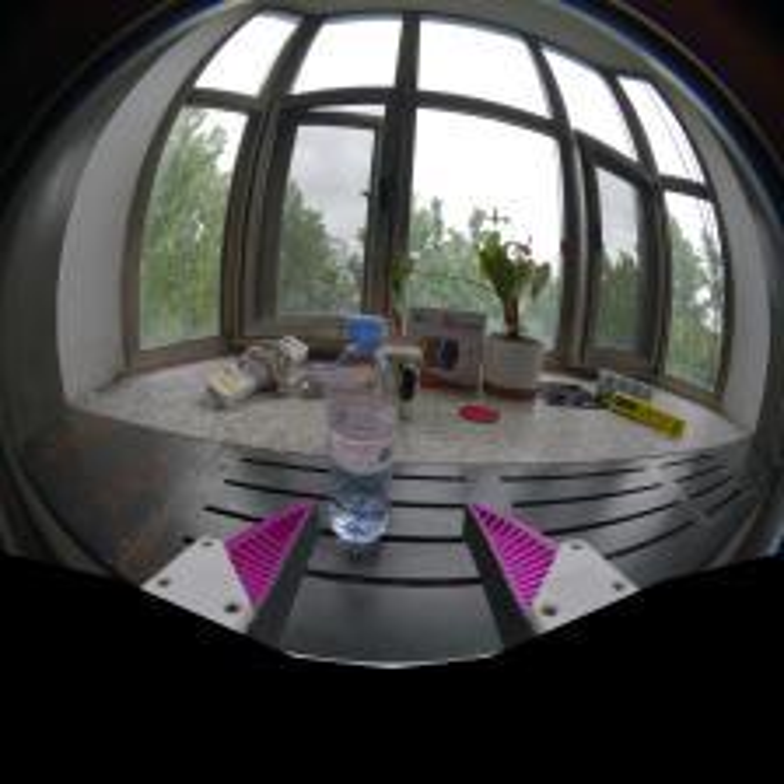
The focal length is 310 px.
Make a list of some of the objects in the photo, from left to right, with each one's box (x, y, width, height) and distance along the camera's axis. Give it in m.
white power strip: [144, 536, 108, 98]; 0.069 m
white power strip: [206, 336, 102, 70]; 0.672 m
clear plastic water bottle: [326, 315, 70, 227]; 0.234 m
potted plant: [385, 231, 165, 168]; 0.668 m
white cardboard box: [406, 304, 80, 84]; 0.785 m
red round disc: [458, 406, 42, 18]; 0.636 m
white power strip: [528, 539, 109, 95]; 0.068 m

